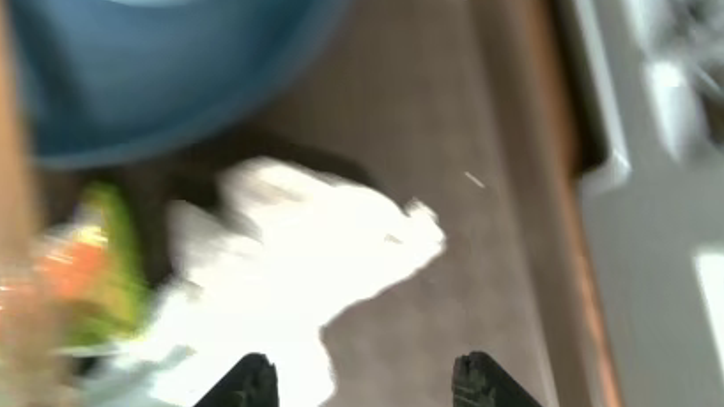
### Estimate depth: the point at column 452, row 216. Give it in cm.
24.1cm from the camera.

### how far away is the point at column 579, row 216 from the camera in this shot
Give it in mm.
Estimated at 252mm.

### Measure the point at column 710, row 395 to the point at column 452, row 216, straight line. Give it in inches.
Around 4.4in, point to point.

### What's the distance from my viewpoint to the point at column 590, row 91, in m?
I'd estimate 0.240m.

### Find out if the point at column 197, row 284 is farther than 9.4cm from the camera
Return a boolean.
True

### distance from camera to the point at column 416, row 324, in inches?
9.1in.

